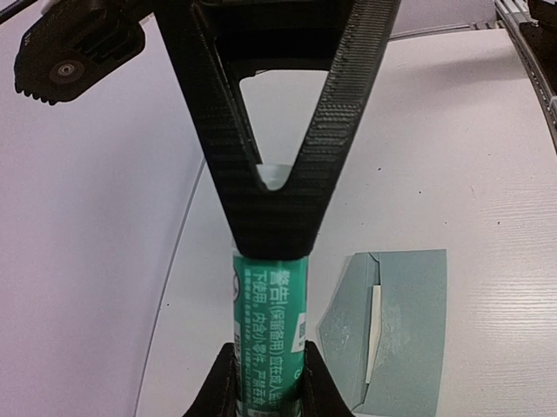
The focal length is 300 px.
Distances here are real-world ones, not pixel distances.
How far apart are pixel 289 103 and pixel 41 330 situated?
0.672m

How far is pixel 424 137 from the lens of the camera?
42.4 centimetres

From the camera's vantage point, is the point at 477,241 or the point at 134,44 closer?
the point at 134,44

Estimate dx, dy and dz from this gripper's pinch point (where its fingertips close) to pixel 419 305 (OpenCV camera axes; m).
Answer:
(0.188, 0.076, 0.236)

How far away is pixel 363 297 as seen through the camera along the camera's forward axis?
375 mm

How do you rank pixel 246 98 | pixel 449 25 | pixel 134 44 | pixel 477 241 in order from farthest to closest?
pixel 246 98 > pixel 449 25 > pixel 477 241 > pixel 134 44

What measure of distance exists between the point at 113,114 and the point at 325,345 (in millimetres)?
560

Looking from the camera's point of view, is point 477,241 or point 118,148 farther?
point 118,148

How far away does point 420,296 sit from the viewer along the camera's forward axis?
333mm

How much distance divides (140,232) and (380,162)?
476mm

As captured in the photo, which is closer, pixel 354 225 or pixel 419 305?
pixel 419 305

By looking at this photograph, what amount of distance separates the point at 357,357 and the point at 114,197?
0.502 m

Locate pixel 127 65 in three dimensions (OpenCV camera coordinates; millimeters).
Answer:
(-308, -298, 541)

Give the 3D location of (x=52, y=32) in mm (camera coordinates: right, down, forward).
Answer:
(-77, -61, 73)

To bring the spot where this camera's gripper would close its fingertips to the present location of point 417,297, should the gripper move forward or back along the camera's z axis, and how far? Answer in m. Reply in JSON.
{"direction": "forward", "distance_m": 0.241}

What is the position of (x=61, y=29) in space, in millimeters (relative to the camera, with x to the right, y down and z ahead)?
(-73, -61, 73)

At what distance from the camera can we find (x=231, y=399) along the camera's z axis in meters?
0.070

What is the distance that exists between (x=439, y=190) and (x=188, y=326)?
48.4cm

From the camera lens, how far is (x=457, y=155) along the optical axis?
1.254 ft

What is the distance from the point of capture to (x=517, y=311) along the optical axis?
0.255m

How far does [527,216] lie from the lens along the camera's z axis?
29.0 cm

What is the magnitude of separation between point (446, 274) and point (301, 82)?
51.1 cm

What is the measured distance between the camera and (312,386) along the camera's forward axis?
0.066 metres

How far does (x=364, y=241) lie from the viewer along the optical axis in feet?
1.347

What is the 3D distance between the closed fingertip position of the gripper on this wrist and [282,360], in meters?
0.029

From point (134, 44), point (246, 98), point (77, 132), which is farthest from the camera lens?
point (246, 98)

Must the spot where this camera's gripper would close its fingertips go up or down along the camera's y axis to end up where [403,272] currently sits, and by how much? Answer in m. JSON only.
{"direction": "down", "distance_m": 0.038}
